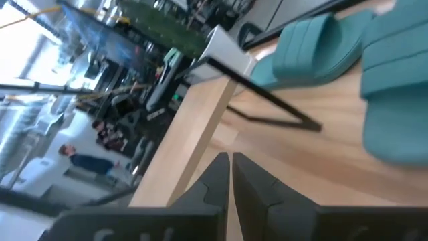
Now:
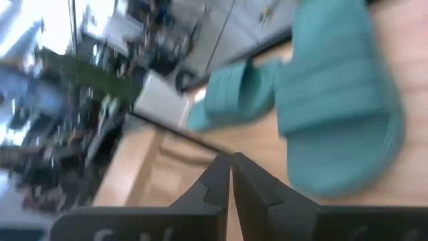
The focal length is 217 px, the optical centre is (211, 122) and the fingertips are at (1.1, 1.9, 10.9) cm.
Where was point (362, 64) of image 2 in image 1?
out of view
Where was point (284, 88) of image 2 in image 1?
[377, 42]
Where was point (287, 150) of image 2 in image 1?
[367, 113]
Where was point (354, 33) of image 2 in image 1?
out of view
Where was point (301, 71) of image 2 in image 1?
[403, 22]
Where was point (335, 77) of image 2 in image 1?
out of view
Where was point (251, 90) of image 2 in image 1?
[330, 47]
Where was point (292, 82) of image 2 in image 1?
[389, 35]
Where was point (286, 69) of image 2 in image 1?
[382, 21]
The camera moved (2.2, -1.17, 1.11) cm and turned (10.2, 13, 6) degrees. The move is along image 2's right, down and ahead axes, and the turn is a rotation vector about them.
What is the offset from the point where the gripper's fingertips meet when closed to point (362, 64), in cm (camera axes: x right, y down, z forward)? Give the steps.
Match in image 1: out of view, so can't triangulate
Estimated depth ≈ 18.0 cm
Right of the camera = (x - centre x) · depth / focal length = (362 - 211) · 18.0 / 217 = 12.5 cm
Down from the camera = (y - centre y) · depth / focal length = (64 - 122) · 18.0 / 217 = -4.8 cm
Offset = (right, down, depth) - fingertips = (12.5, -4.8, 18.0) - (1.1, 1.9, 10.9) = (11.4, -6.7, 7.1) cm
Between the fingers? no
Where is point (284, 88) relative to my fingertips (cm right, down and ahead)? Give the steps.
Match in image 1: (377, 42)
Lens distortion: small, but the point shifts too little to triangulate reliably
Estimated depth ≈ 22.5 cm
Right of the camera = (x - centre x) · depth / focal length = (284 - 211) · 22.5 / 217 = 7.6 cm
Down from the camera = (y - centre y) · depth / focal length = (88 - 122) · 22.5 / 217 = -3.5 cm
Offset = (right, down, depth) - fingertips = (7.6, -3.5, 22.5) - (1.1, 1.9, 10.9) = (6.5, -5.4, 11.6) cm
Between the fingers? no
